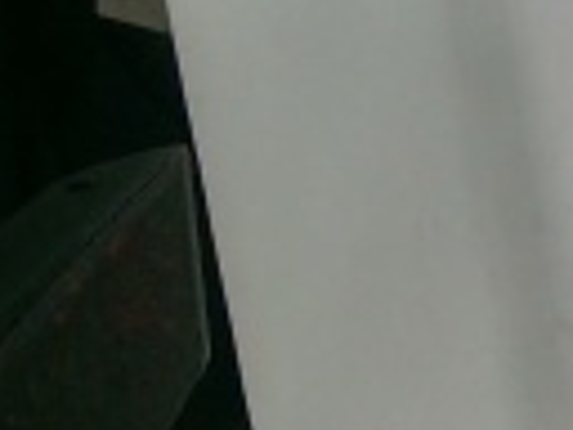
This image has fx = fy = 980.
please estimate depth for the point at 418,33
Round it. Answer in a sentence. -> The range from the camera to the point at 418,33 is 0.17 meters.
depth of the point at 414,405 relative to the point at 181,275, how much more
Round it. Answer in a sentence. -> Along the depth axis, the point at 414,405 lies beyond the point at 181,275 by 0.08 meters.
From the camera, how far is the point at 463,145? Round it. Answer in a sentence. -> The estimated depth of the point at 463,145 from the camera is 0.17 meters.
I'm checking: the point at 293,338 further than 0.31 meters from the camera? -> No
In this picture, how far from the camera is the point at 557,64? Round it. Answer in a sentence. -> Relative to the camera, the point at 557,64 sits at a depth of 0.16 meters.
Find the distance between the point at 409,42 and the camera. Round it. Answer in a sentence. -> From the lens, the point at 409,42 is about 0.17 meters away.
